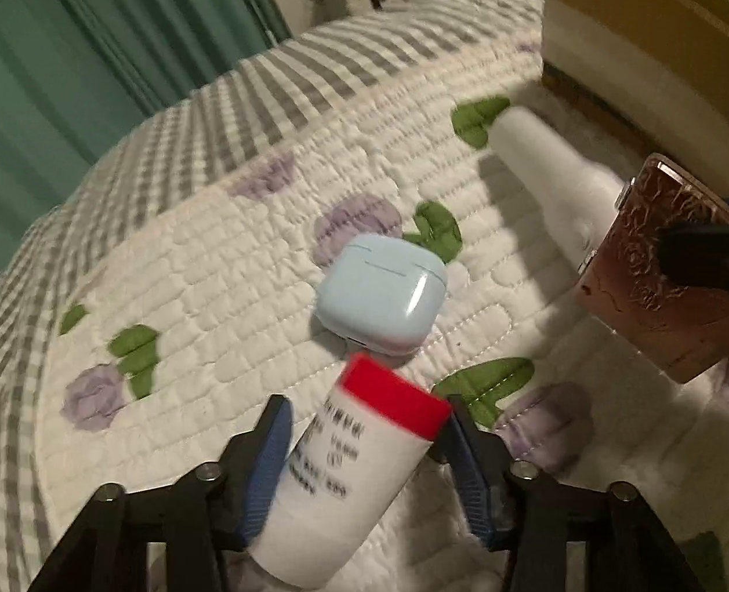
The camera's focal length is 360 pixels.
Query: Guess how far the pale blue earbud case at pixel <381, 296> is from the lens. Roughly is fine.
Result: 133 millimetres or so.
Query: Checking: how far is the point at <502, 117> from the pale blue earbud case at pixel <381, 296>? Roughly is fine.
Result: Just about 112 millimetres.
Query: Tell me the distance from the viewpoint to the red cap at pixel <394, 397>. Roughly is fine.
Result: 96 millimetres.
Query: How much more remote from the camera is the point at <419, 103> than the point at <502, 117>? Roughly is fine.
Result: 30 millimetres.
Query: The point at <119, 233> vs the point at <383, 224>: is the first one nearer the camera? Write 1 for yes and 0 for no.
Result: 0
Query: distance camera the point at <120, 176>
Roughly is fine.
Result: Close to 253 millimetres.
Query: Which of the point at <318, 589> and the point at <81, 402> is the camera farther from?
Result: The point at <81, 402> is more distant.
